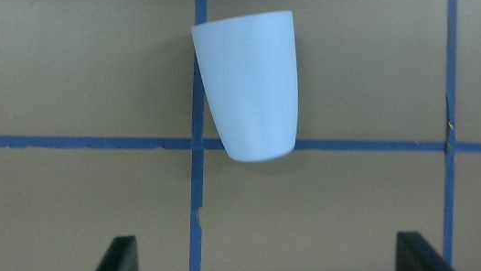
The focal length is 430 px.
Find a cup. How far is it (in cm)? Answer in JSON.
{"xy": [245, 53], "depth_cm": 28.9}
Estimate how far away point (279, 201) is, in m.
0.37
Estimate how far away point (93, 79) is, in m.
0.34
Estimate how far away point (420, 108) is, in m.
0.40
